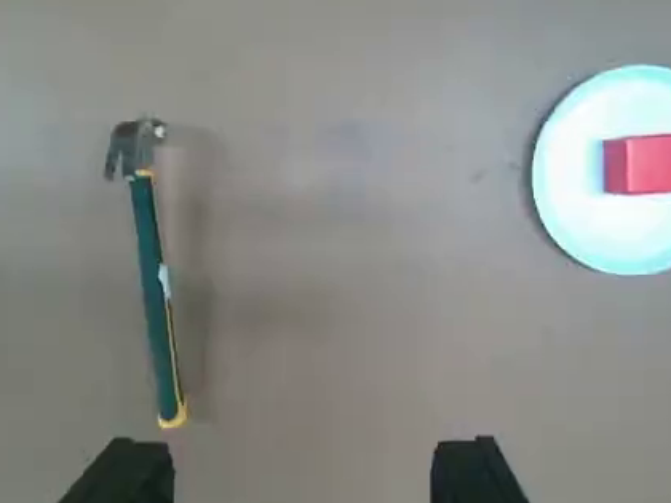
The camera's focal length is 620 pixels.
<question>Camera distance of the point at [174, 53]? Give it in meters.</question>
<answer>0.558 m.</answer>
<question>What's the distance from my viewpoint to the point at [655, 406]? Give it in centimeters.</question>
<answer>58.4 cm.</answer>
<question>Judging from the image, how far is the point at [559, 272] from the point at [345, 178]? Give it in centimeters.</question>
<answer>21.7 cm.</answer>
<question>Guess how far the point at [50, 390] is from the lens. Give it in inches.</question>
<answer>23.8 in.</answer>
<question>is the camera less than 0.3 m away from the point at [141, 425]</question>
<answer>No.</answer>
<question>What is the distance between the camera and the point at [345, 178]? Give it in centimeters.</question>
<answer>56.7 cm.</answer>
